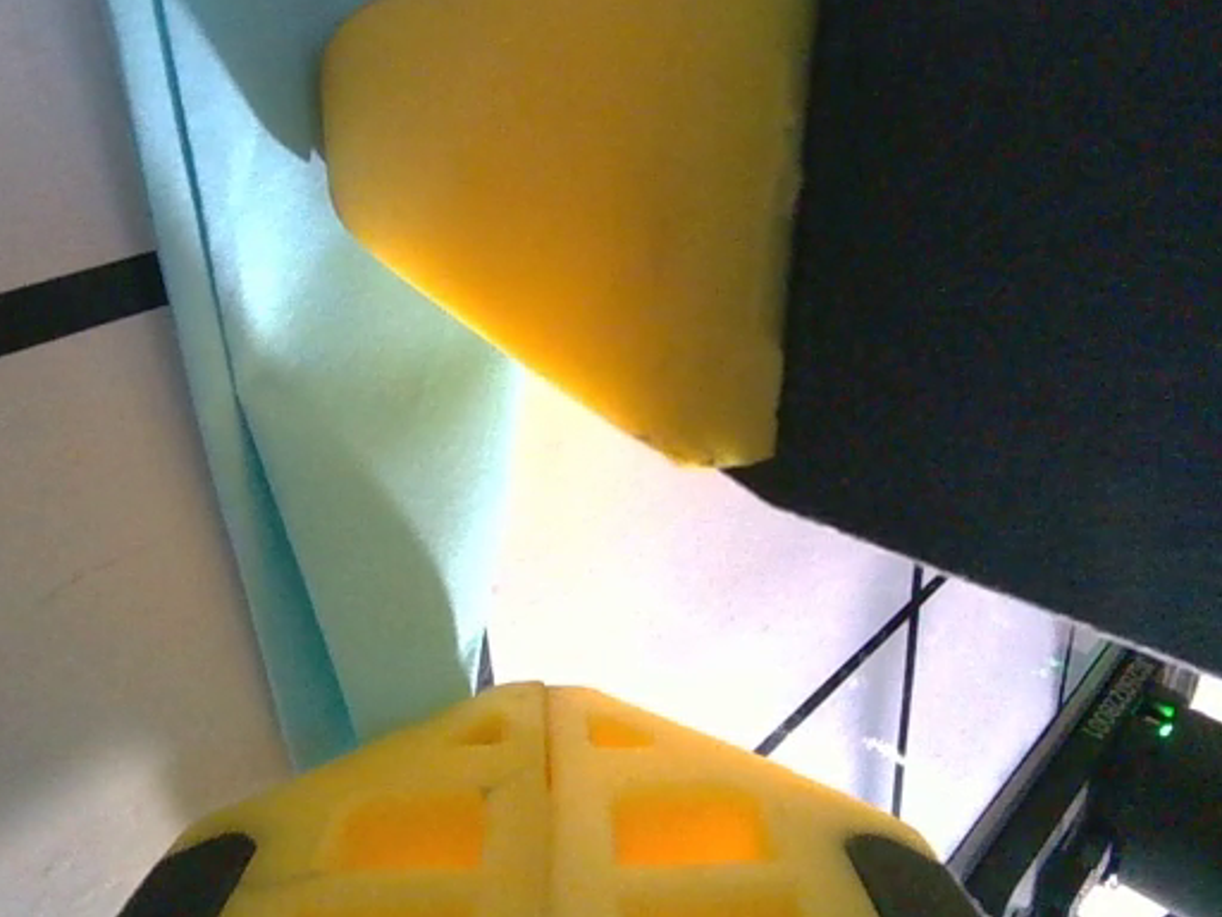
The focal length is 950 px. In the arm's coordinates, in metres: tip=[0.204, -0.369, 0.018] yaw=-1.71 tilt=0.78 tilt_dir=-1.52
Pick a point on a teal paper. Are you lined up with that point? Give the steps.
Teal paper: pixel (352, 411)
Where the gripper would land if it went straight down: (475, 691)
Gap right in the picture ~ -0.014 m
Gap up in the picture ~ 0.035 m
Picture right, in the arm's axes = (cos(yaw), sin(yaw)) = (cos(-1.71), sin(-1.71)) = (-0.139, -0.990)
Picture up, in the arm's axes = (-sin(yaw), cos(yaw)) = (0.990, -0.139)
Move = gap right * picture right + gap up * picture up = -0.014 * (-0.139, -0.990) + 0.035 * (0.990, -0.139) = (0.037, 0.009) m
Target = tip + move = (0.204, -0.369) + (0.037, 0.009) = (0.241, -0.360) m
Length of the move = sqrt(0.037**2 + 0.009**2) = 0.038 m
Lined up (within 0.02 m)? 0.038 >= 0.02, so no
